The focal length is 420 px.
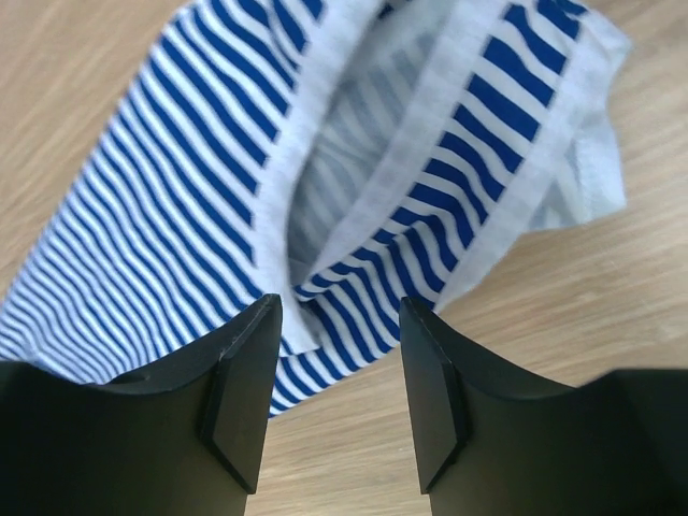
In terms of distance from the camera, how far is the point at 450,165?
0.401ft

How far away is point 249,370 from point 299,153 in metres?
0.077

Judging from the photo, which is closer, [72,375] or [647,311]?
[647,311]

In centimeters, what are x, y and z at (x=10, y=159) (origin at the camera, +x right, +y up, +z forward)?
(-18.6, 5.4, 23.0)

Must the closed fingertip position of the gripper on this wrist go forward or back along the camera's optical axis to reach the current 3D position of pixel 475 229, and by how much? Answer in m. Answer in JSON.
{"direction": "back", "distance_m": 0.024}

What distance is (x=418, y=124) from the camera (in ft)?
0.392

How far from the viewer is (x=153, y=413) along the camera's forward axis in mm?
54

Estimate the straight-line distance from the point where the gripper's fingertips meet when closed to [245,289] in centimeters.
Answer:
4.8

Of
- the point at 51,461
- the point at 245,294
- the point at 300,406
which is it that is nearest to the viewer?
the point at 51,461

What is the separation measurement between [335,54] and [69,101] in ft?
0.507

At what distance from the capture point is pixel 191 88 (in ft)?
0.508

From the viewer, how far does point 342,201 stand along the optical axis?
0.153 metres

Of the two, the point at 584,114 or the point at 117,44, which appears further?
the point at 117,44

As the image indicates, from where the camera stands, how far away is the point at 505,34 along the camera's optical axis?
0.103 metres

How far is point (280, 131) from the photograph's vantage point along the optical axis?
0.482 feet

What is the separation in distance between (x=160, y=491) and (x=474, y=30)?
11.8cm

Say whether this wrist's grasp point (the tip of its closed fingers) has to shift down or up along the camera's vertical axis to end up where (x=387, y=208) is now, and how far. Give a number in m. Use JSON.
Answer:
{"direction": "up", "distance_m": 0.034}

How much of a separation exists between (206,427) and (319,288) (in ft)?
0.277

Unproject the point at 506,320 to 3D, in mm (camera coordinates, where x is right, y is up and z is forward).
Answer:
(60, -23, 155)

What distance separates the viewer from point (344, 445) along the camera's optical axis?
20.1 centimetres

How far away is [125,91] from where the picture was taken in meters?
0.188

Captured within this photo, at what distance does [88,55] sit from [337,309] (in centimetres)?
16.2

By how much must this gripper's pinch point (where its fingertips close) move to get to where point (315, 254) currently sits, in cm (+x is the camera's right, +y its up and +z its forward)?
(-0.9, 1.9, 1.4)

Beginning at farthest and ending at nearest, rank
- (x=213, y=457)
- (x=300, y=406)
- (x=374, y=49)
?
(x=300, y=406) > (x=374, y=49) > (x=213, y=457)

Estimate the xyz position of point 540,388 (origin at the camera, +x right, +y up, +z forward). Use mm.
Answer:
(33, -22, 71)

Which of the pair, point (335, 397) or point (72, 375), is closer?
point (335, 397)

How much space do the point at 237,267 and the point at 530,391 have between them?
131 mm
